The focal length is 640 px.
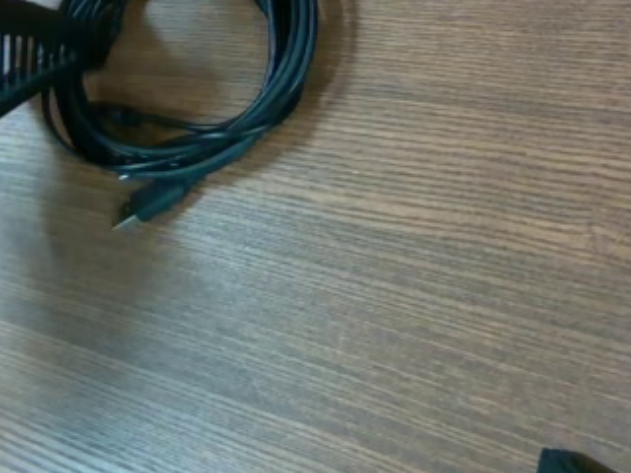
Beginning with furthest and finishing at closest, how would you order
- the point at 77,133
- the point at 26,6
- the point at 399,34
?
1. the point at 77,133
2. the point at 399,34
3. the point at 26,6

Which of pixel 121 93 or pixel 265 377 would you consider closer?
pixel 265 377

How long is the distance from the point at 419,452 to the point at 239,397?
0.246 feet

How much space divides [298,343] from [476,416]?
2.83 inches

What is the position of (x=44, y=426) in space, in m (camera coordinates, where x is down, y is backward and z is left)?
(0.092, -0.293, 0.131)

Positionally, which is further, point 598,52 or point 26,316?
point 26,316

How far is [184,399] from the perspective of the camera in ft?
0.896

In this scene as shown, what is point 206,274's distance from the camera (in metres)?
0.276

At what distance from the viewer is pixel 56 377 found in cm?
29.4

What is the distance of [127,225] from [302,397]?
4.44 inches

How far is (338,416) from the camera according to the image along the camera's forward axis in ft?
0.830

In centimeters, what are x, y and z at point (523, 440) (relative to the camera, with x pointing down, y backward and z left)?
(7.2, -23.3, -7.2)

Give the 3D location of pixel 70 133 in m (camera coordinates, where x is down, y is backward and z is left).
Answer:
(-0.049, -0.294, 0.117)

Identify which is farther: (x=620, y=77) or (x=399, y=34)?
(x=399, y=34)

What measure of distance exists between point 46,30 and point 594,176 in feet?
0.700

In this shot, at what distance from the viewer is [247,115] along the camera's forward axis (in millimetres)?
266

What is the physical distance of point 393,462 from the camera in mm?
245

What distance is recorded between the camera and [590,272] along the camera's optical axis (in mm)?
233

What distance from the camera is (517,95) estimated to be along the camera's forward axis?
24.6 cm

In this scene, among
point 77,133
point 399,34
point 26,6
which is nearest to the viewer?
point 26,6

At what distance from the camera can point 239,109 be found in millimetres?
279

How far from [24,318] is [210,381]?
0.350 ft

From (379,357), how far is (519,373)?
50mm
